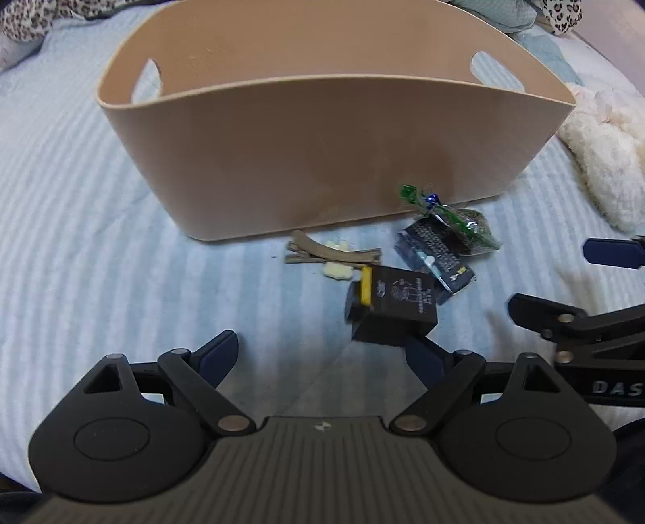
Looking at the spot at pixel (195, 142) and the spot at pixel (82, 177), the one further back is the spot at pixel (82, 177).
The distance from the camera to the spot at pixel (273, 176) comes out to 137 mm.
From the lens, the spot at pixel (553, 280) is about 204 mm away.
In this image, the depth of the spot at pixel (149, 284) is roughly 169 mm.
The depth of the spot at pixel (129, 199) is 193 mm.
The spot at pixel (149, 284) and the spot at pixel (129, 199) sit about 77 mm from each other.
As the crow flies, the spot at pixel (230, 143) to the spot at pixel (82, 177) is 200 mm.
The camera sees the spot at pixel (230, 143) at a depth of 111 mm.
